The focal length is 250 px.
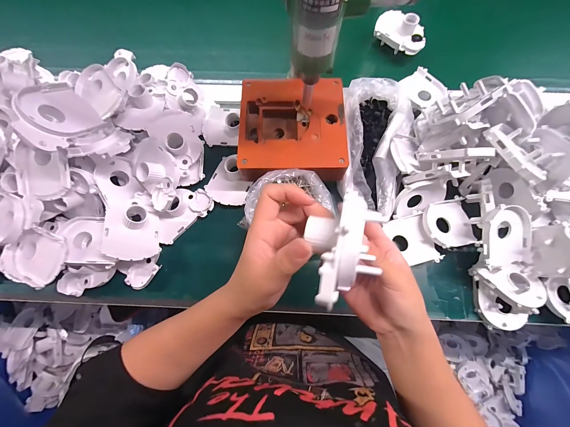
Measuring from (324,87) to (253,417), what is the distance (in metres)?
0.400

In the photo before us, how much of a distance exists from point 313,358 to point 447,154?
1.051ft

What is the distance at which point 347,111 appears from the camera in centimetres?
37.8

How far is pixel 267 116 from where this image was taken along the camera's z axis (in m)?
0.387

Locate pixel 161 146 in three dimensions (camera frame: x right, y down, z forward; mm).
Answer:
(-174, -95, 347)

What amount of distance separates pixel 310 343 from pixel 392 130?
33.8 centimetres

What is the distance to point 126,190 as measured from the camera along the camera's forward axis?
0.364 meters

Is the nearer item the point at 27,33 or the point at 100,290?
the point at 100,290

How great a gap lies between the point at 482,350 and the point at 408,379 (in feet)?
1.913

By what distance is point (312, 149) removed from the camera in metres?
0.337

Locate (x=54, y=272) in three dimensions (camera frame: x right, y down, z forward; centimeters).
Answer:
(-28.7, 7.3, 30.5)

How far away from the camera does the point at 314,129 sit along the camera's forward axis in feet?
1.128

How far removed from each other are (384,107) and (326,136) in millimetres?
140

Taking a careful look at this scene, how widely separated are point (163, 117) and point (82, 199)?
0.164m

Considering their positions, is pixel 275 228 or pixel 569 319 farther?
pixel 569 319

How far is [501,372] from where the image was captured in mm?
654

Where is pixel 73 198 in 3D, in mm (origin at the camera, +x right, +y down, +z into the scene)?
(-290, -20, 337)

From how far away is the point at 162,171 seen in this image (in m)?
0.343

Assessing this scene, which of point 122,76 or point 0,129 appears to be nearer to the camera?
point 0,129

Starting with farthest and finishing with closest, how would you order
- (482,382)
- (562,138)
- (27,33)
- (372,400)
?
1. (27,33)
2. (482,382)
3. (562,138)
4. (372,400)

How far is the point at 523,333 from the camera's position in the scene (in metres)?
0.594

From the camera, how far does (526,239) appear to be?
1.048 ft

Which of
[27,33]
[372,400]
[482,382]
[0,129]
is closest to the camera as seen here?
[372,400]
